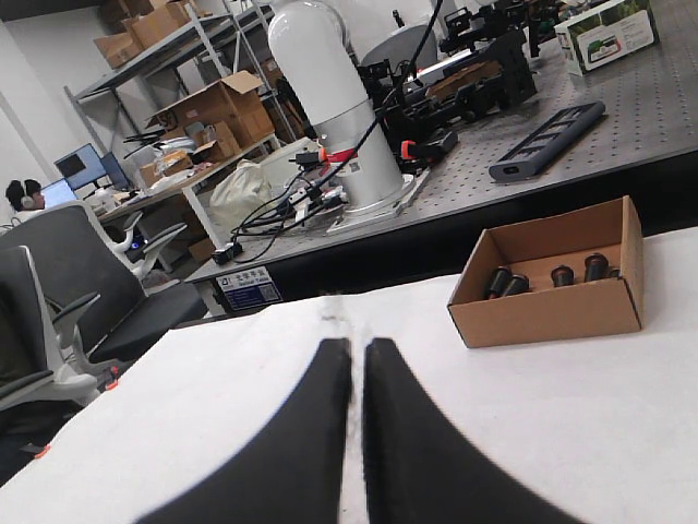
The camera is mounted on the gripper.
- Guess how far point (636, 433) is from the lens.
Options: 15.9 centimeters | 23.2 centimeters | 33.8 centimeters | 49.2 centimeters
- 33.8 centimeters
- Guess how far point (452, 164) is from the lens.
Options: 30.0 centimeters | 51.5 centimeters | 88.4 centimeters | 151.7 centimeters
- 88.4 centimeters
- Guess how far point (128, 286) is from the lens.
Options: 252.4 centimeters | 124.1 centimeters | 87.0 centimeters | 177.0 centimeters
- 252.4 centimeters
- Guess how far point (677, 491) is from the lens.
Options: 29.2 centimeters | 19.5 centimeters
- 29.2 centimeters
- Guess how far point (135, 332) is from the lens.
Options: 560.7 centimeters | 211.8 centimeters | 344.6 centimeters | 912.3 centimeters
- 211.8 centimeters
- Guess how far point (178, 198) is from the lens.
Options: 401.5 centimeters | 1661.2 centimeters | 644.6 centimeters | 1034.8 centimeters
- 401.5 centimeters
